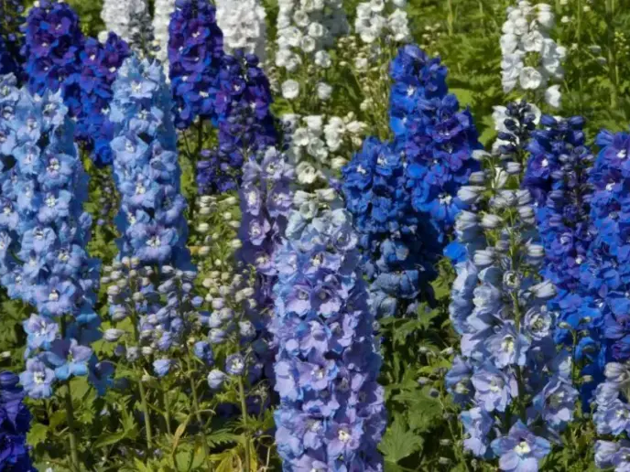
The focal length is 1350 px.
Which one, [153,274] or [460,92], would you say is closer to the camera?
[153,274]

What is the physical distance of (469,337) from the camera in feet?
15.1

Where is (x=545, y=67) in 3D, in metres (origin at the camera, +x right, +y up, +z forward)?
(1.26, 0.92, 7.40)

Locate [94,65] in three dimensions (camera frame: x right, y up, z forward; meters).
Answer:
(-1.28, 0.99, 7.85)

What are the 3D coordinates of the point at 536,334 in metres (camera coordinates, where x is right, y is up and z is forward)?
(0.73, -0.33, 4.49)

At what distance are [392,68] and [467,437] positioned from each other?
87.1 inches

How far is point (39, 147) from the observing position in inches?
220

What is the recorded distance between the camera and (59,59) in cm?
806

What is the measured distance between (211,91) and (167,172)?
1810 millimetres

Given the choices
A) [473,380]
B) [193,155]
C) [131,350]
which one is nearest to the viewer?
[473,380]

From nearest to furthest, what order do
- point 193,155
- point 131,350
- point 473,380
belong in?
1. point 473,380
2. point 131,350
3. point 193,155

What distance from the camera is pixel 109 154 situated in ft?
25.4

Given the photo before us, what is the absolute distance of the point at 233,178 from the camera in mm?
6937

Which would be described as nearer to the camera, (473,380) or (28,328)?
(473,380)

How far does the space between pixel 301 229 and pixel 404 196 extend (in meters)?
1.31

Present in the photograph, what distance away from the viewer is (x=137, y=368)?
5862 millimetres

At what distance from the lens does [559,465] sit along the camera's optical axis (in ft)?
18.2

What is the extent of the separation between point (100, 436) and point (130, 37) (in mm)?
3853

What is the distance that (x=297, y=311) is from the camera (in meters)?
4.65

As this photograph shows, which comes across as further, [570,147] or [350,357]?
[570,147]

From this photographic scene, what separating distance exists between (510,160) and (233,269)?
4.09 ft

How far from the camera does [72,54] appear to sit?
8.06 metres

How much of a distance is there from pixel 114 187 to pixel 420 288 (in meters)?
2.51
